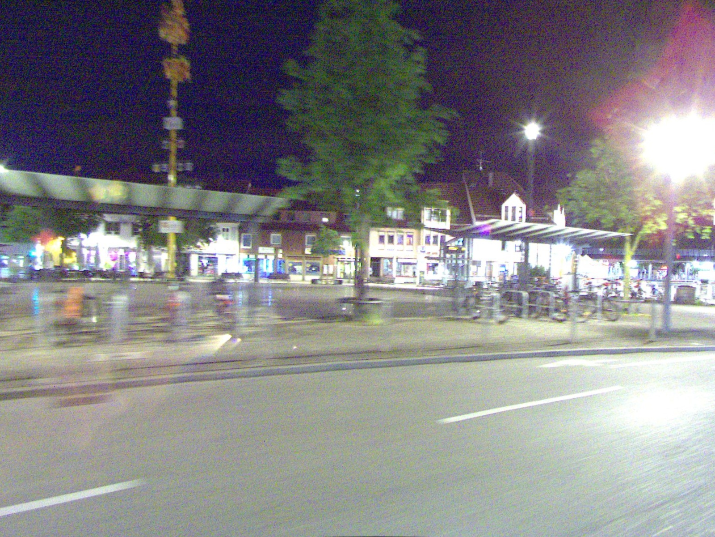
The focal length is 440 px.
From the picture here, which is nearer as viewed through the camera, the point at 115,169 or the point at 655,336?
the point at 655,336

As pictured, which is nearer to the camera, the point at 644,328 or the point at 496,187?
the point at 644,328

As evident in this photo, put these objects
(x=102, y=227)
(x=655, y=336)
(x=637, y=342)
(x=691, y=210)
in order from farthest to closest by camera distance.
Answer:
(x=102, y=227) → (x=691, y=210) → (x=655, y=336) → (x=637, y=342)

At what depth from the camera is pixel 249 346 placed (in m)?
7.54

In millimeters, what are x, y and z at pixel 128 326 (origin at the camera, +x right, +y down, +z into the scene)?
(-4628, 1125, 9119)

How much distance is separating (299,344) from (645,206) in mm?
12453

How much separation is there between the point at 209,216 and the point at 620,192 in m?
13.9

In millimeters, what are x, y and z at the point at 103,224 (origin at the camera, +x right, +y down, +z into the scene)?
(-28815, -4808, 51324)

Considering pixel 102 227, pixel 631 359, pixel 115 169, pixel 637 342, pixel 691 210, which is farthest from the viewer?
pixel 115 169

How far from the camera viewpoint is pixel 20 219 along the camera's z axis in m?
35.7

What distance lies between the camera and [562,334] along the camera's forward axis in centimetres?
926

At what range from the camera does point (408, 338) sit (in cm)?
838

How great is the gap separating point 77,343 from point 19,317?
4.65 metres

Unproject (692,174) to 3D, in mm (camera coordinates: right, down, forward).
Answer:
(11011, -2962, 13993)

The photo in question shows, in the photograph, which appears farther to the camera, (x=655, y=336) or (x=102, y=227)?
(x=102, y=227)

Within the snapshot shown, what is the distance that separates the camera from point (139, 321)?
981 cm

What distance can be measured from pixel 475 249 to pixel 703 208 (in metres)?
37.4

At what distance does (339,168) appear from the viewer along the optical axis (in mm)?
10093

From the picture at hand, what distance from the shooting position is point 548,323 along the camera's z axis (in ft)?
35.0

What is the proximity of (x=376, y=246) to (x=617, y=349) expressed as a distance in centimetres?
4381

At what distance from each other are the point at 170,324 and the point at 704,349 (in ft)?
32.8

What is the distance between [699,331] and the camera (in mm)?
9884

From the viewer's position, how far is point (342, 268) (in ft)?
171
